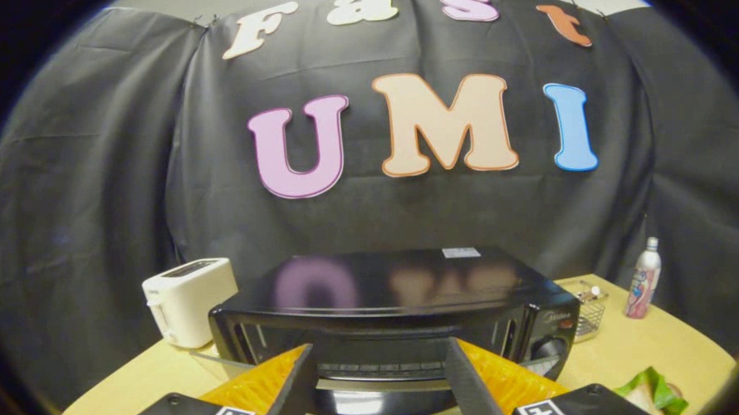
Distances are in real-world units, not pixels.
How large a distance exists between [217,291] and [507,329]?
541 mm

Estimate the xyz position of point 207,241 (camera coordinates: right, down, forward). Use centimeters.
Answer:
(-50.5, 10.4, 73.6)

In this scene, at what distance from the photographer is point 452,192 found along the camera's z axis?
0.651 meters

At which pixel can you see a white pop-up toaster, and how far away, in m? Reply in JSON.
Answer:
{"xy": [188, 300], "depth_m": 0.388}

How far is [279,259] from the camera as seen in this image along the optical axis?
73.7cm

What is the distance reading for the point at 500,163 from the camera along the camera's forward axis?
62.9cm

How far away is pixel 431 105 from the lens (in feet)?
2.091

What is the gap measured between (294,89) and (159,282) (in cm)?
64.8

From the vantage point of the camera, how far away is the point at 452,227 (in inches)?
25.89

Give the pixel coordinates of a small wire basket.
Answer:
(589, 306)

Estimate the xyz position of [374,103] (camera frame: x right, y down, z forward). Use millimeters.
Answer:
(8, -312, 660)

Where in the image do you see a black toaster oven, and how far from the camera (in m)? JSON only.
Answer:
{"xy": [395, 283], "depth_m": 0.241}

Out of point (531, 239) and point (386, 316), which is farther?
point (531, 239)

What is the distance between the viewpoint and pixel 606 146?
0.577m

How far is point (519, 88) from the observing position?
1.991ft

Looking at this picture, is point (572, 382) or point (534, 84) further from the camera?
point (534, 84)

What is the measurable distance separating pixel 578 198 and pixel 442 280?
648 millimetres

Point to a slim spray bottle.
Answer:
[643, 278]

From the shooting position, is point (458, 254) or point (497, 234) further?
point (497, 234)

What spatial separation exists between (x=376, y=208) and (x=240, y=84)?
642 mm

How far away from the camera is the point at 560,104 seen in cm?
59.2
